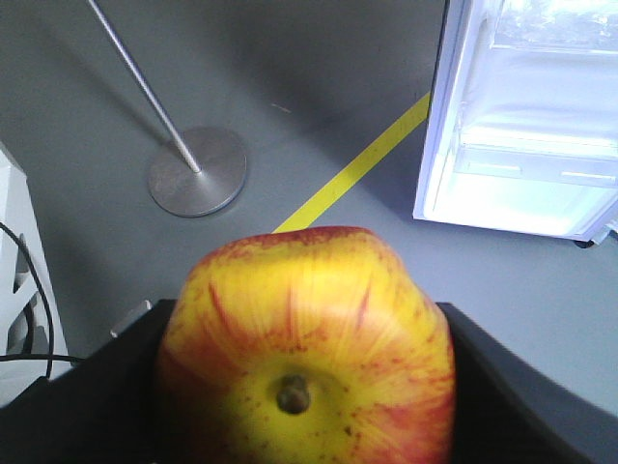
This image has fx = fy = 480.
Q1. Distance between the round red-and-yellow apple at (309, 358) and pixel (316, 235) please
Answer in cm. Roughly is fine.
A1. Close to 3 cm.

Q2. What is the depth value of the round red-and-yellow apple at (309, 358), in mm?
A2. That's 89 mm.

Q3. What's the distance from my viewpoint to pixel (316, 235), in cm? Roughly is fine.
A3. Roughly 11 cm.

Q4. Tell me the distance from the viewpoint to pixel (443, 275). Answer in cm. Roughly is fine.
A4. It's about 113 cm away.

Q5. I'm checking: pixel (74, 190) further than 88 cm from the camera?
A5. yes

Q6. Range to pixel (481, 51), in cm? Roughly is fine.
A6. About 60 cm from the camera.

